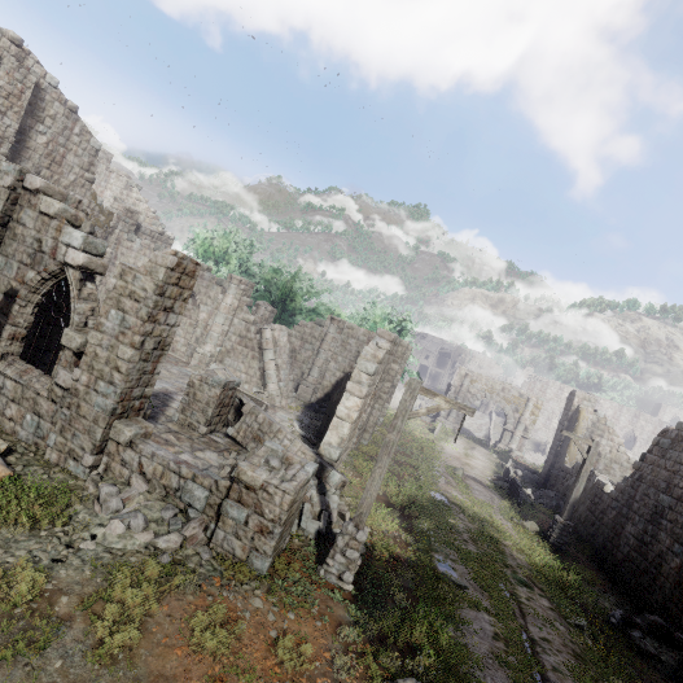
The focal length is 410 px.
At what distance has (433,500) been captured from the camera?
1706 cm

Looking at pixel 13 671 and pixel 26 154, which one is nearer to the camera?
pixel 13 671

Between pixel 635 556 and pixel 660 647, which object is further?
pixel 635 556

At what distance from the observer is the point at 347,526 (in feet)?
30.5

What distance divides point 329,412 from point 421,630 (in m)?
11.5

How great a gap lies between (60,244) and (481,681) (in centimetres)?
1337

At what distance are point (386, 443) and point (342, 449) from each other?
6258mm

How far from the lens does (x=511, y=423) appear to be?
38.9m

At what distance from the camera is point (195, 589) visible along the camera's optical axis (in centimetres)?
725

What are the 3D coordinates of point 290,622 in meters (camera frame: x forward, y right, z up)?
(7.57, -0.94, -5.06)

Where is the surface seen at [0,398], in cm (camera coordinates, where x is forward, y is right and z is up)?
(1028, -892, -149)

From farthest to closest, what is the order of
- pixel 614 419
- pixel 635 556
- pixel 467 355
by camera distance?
pixel 467 355
pixel 614 419
pixel 635 556

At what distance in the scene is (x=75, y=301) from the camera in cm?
1002

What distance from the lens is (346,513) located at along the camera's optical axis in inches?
474

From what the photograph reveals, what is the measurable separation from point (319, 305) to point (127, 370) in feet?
82.8

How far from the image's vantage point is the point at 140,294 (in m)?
9.32

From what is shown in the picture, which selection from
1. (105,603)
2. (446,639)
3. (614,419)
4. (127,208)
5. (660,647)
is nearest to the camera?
(105,603)

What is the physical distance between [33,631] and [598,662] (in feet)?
39.5

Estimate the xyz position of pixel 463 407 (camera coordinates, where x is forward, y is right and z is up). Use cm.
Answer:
(909, 256, -140)

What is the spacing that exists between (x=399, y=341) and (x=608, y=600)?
12540 mm

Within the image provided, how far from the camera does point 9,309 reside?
1039cm

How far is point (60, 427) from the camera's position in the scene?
951 centimetres
